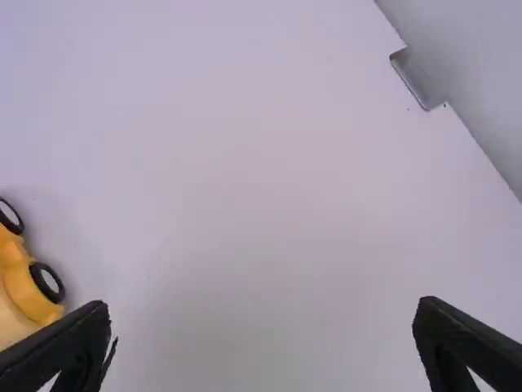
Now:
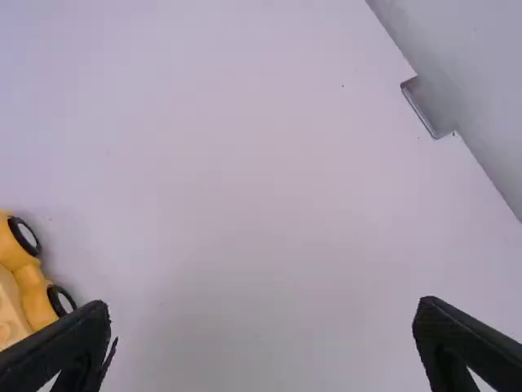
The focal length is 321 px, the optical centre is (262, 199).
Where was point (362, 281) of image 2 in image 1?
[352, 254]
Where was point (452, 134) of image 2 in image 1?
[443, 105]
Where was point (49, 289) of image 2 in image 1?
[31, 266]
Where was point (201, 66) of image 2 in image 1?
[184, 42]
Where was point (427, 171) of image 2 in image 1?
[418, 143]
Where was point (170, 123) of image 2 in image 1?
[153, 100]
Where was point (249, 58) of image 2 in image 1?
[233, 32]
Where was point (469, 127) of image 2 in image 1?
[461, 98]
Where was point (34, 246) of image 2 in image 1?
[16, 224]
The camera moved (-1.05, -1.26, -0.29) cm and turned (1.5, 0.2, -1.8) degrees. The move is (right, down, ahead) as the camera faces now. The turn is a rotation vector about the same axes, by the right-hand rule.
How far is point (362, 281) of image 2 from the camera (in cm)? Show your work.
Same point in image 1: (352, 254)
Lens distortion: small
Corrected for the turn = (352, 254) rotated by (-1.5, -0.2, 1.8) degrees = (349, 265)
Shift in y = 265 - 281 = -16 px
Pixels from centre = 265 - 199 = 66 px
Depth = (focal length * move down - pixels from centre * move ahead) / shift = (321 * (-1.26) - 66 * (-0.29)) / (-16) = (-404.46 - (-19.14)) / (-16) = -385.32 / (-16) = 24.1 cm
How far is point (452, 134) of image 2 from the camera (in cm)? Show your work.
Same point in image 1: (443, 105)
Lens distortion: small
Corrected for the turn = (443, 105) rotated by (-1.5, -0.2, 1.8) degrees = (443, 120)
Shift in y = 120 - 134 = -14 px
Pixels from centre = 120 - 199 = -79 px
Depth = (focal length * move down - pixels from centre * move ahead) / shift = (321 * (-1.26) - (-79) * (-0.29)) / (-14) = (-404.46 - 22.91) / (-14) = -427.37 / (-14) = 30.5 cm
